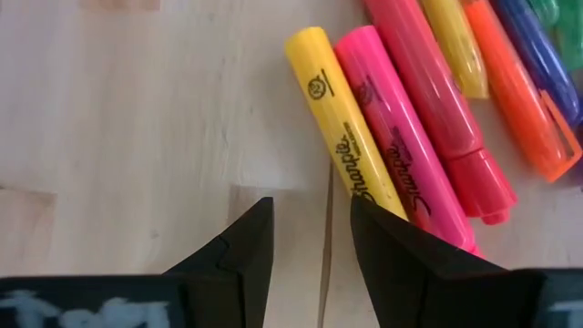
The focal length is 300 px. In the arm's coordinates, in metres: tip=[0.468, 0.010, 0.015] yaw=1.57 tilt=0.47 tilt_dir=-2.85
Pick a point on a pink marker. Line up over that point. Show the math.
Pink marker: pixel (393, 149)
Spot straight below the gripper: (320, 208)
Offset right in the picture ≈ 0.028 m
Offset up in the picture ≈ 0.023 m
Picture right, in the arm's axes = (cos(yaw), sin(yaw)) = (cos(1.57), sin(1.57)) = (0.001, 1.000)
Picture up, in the arm's axes = (-sin(yaw), cos(yaw)) = (-1.000, 0.001)
Move = offset right × picture right + offset up × picture up = 0.028 × (0.001, 1.000) + 0.023 × (-1.000, 0.001) = (-0.023, 0.028) m
Goal = tip + move = (0.468, 0.010) + (-0.023, 0.028) = (0.445, 0.038) m
Distance to move = √((-0.023)² + 0.028²) = 0.036 m
Lined up already (within 0.02 m)? 0.036 ≥ 0.02, so no
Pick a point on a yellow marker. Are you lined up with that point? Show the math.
Yellow marker: pixel (344, 141)
Spot straight below the gripper: (320, 208)
Offset right in the picture ≈ 0.010 m
Offset up in the picture ≈ 0.026 m
Picture right, in the arm's axes = (cos(yaw), sin(yaw)) = (cos(1.57), sin(1.57)) = (0.001, 1.000)
Picture up, in the arm's axes = (-sin(yaw), cos(yaw)) = (-1.000, 0.001)
Move = offset right × picture right + offset up × picture up = 0.010 × (0.001, 1.000) + 0.026 × (-1.000, 0.001) = (-0.026, 0.010) m
Goal = tip + move = (0.468, 0.010) + (-0.026, 0.010) = (0.442, 0.020) m
Distance to move = √((-0.026)² + 0.010²) = 0.028 m
Lined up (within 0.02 m)? 0.028 ≥ 0.02, so no
